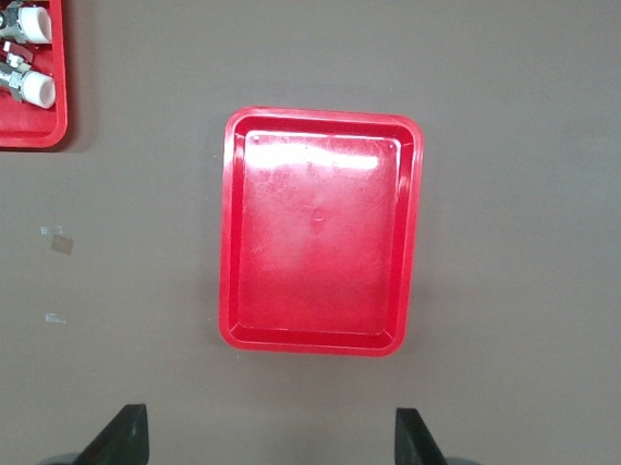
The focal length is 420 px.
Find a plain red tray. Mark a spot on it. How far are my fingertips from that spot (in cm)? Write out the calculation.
Where the fingertips would meet: pixel (275, 416), depth ≈ 16.4 cm
Plain red tray: pixel (319, 231), depth ≈ 60.4 cm
Forward = object depth − fingertip depth = 60.4 − 16.4 = 44.0 cm
Right of the fingertips ≈ 3.4 cm
Down from the fingertips ≈ -10.5 cm
Straight-line distance = √(forward² + right² + down²) = √(44.0² + 3.4² + (-10.5)²) = 45.4 cm
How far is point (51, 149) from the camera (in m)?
0.590
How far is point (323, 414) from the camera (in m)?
0.649
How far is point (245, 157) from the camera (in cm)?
58.9
